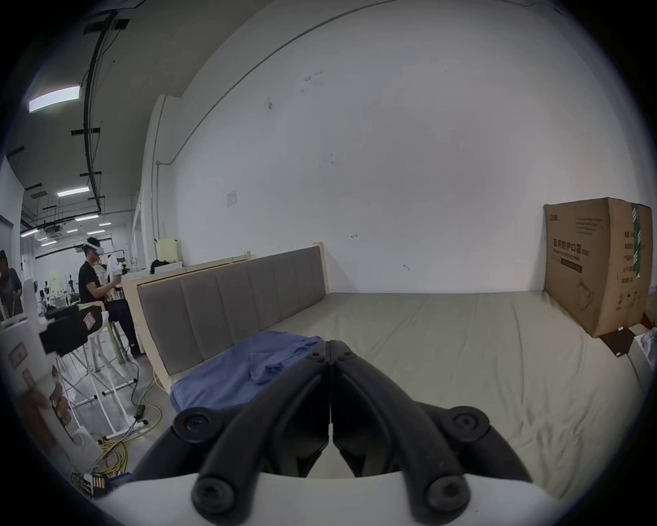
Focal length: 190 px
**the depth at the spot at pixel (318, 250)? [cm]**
136.3 cm

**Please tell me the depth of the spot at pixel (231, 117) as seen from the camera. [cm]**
178.4 cm

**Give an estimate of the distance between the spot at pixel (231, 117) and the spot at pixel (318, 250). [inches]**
82.9 in

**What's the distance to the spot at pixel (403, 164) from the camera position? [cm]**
102.0 cm

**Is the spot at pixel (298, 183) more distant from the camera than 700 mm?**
yep

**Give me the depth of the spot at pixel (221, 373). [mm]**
528 mm

